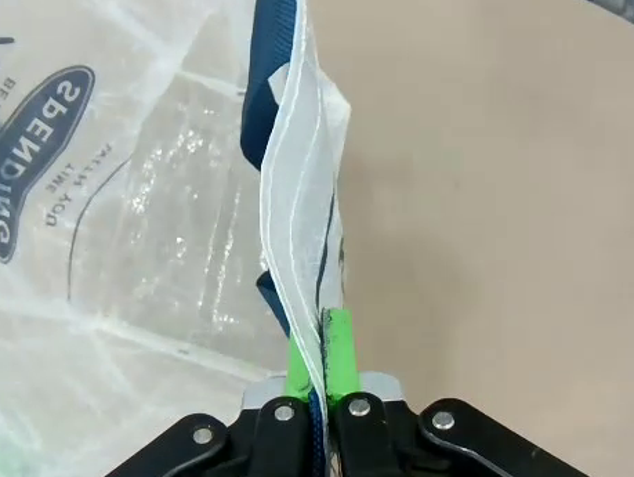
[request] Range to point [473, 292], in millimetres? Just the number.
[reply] 388
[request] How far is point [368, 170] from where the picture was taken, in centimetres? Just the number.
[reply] 40.6
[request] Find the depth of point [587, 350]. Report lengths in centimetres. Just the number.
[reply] 37.0
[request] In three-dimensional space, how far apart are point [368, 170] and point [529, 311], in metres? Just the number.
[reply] 0.176
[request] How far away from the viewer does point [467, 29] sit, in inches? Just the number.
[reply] 16.0
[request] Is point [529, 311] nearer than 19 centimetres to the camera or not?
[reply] no
